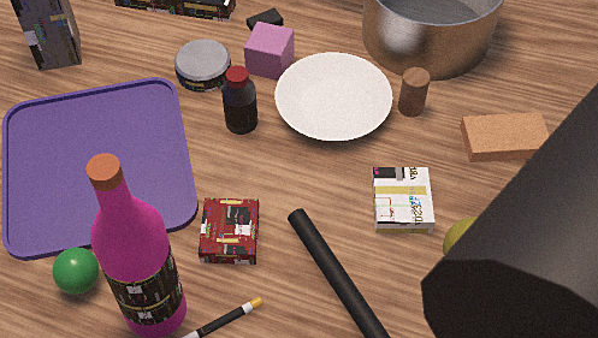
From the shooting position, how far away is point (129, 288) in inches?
29.53

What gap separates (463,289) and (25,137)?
3.012 feet

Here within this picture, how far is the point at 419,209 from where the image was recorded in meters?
0.934

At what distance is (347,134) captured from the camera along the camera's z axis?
101.9 centimetres

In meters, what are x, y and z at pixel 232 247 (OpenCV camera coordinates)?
(-0.082, 0.097, 0.903)

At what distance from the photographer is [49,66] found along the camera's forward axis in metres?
1.104

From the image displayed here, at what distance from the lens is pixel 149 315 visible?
0.809 meters

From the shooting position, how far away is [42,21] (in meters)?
1.030

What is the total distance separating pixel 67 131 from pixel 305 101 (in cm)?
34.7

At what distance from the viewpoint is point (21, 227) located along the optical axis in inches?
37.15

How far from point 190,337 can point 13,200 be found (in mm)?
324

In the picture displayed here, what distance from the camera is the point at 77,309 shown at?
2.893 feet

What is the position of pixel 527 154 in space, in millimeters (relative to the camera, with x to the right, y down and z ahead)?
(305, -20, 1005)

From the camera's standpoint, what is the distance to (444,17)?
3.826 feet

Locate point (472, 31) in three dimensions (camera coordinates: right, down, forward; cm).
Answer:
(23.7, -18.9, 102.3)
